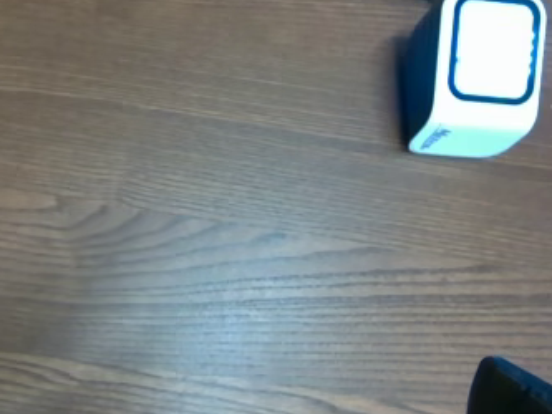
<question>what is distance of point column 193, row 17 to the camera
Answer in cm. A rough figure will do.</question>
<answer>49</answer>
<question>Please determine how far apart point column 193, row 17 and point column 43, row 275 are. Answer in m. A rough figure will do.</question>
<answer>0.27</answer>
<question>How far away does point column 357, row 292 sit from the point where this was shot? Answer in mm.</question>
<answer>457</answer>
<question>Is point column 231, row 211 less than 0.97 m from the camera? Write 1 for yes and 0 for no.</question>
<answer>1</answer>
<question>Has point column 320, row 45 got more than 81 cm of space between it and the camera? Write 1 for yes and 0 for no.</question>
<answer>0</answer>
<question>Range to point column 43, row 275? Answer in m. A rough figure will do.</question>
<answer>0.39</answer>
